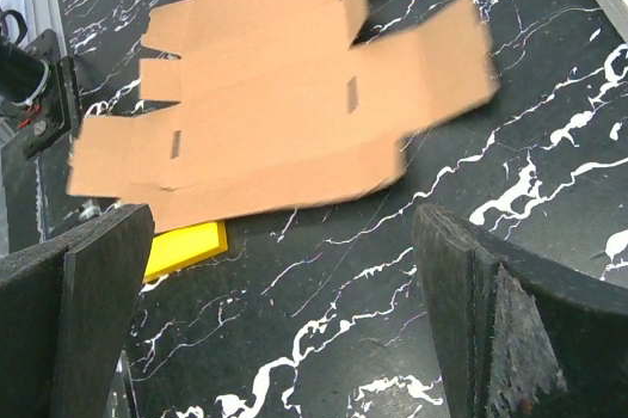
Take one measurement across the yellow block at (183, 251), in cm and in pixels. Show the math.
Real span ≈ 2.9 cm
Endpoints: (175, 231), (189, 264)
Span in the image = sqrt((189 - 175)^2 + (264 - 231)^2) = 36 px
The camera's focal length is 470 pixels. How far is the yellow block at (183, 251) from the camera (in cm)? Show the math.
Distance = focal length * real span / span in the image = 470 * 2.9 / 36 = 37.9 cm
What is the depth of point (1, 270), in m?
0.09
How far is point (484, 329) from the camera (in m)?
0.09
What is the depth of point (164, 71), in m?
0.47
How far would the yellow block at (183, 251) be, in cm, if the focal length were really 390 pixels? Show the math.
Distance = focal length * real span / span in the image = 390 * 2.9 / 36 = 31.4 cm
